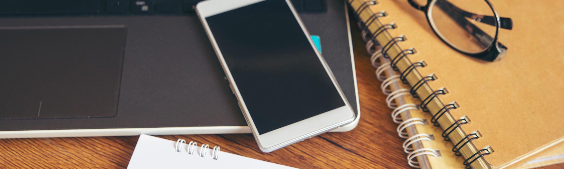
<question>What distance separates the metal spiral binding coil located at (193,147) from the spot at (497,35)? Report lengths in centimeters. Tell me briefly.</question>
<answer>Roughly 23.5 cm.</answer>
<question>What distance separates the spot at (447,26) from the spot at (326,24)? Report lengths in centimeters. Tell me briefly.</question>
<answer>Roughly 9.6 cm.</answer>
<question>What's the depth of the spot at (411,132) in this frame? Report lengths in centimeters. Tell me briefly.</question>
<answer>About 34.3 cm from the camera.</answer>
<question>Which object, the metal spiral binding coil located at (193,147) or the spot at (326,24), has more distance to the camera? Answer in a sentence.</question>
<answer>I'd go with the spot at (326,24).</answer>
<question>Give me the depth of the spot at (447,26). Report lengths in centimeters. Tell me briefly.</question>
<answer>About 36.7 cm.</answer>
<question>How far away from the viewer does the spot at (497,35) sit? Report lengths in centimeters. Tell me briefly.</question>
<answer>Estimated at 33.9 cm.</answer>
